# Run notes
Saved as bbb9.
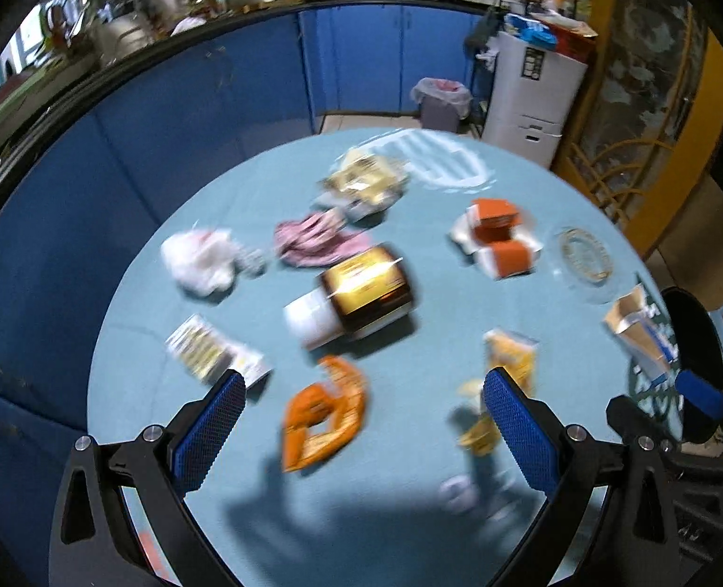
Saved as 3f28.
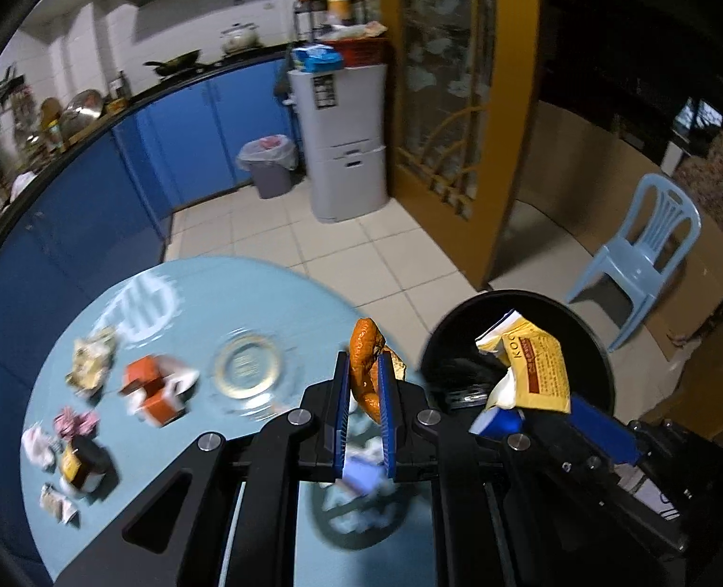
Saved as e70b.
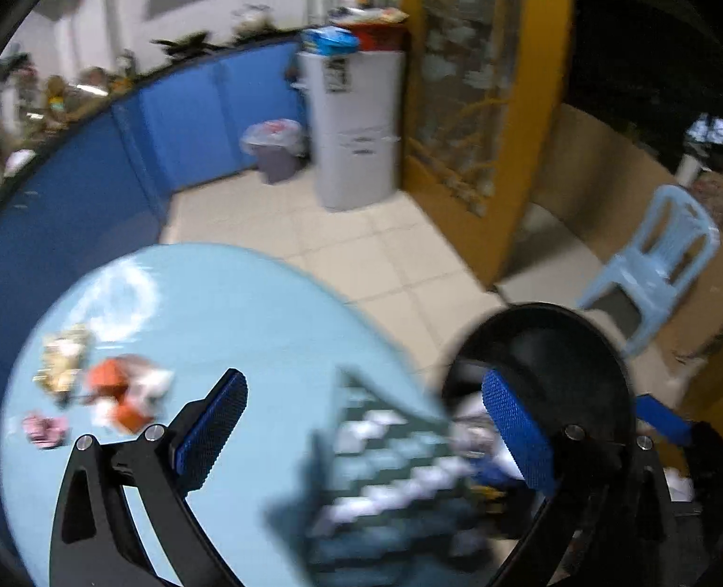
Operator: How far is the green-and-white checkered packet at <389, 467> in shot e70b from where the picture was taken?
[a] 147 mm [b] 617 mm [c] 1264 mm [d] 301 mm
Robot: a
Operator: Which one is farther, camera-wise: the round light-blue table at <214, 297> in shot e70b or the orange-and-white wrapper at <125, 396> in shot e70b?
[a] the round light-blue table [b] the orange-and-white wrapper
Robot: a
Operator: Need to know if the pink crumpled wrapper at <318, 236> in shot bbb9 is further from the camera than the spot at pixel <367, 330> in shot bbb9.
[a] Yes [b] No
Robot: a
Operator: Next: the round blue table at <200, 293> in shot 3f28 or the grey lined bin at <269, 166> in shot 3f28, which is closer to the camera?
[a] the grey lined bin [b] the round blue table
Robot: b
